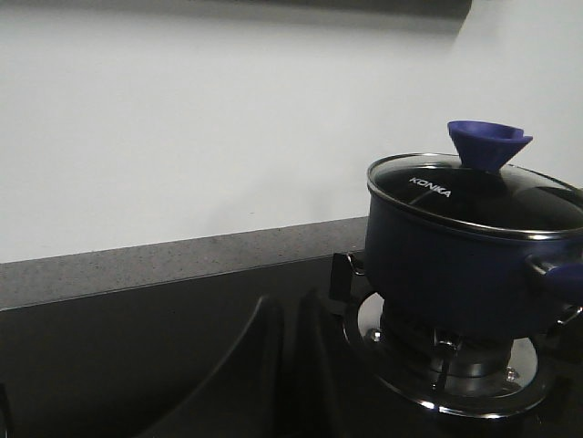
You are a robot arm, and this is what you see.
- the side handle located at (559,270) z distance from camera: 10 inches
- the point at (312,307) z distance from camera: 4 inches
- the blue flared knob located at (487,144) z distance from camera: 13 inches
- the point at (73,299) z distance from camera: 17 inches
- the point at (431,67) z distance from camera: 24 inches
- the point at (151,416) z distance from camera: 12 inches
